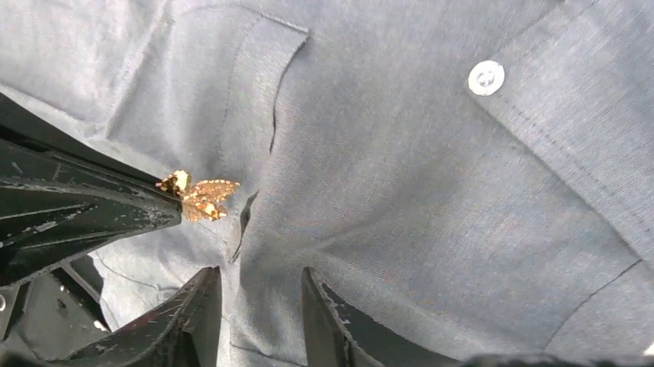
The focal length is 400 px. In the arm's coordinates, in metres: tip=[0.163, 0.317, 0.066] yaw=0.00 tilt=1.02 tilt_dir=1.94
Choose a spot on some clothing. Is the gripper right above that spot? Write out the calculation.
Clothing: at (461, 200)
Where the gripper would land: (287, 271)
Gap right in the picture ≈ 0.067 m
Gap up in the picture ≈ 0.030 m
Picture right, in the arm's axes = (cos(yaw), sin(yaw)) = (cos(0.00), sin(0.00)) = (1.000, 0.000)
Picture up, in the arm's axes = (-sin(yaw), cos(yaw)) = (0.000, 1.000)
Move = gap right · picture right + gap up · picture up = 0.067 · (1.000, 0.000) + 0.030 · (0.000, 1.000) = (0.067, 0.030) m
New position = tip + move = (0.163, 0.317) + (0.067, 0.030) = (0.230, 0.347) m
Length of the move = √(0.067² + 0.030²) = 0.073 m
Lined up (within 0.02 m)? 0.073 ≥ 0.02, so no
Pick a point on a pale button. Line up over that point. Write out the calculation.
Pale button: at (487, 73)
Where the gripper would land: (287, 271)
Gap right in the picture ≈ 0.078 m
Gap up in the picture ≈ 0.077 m
Picture right, in the arm's axes = (cos(yaw), sin(yaw)) = (cos(0.00), sin(0.00)) = (1.000, 0.000)
Picture up, in the arm's axes = (-sin(yaw), cos(yaw)) = (0.000, 1.000)
Move = gap right · picture right + gap up · picture up = 0.078 · (1.000, 0.000) + 0.077 · (0.000, 1.000) = (0.078, 0.077) m
New position = tip + move = (0.163, 0.317) + (0.078, 0.077) = (0.241, 0.394) m
Length of the move = √(0.078² + 0.077²) = 0.110 m
Lined up already (within 0.02 m)? 0.110 ≥ 0.02, so no
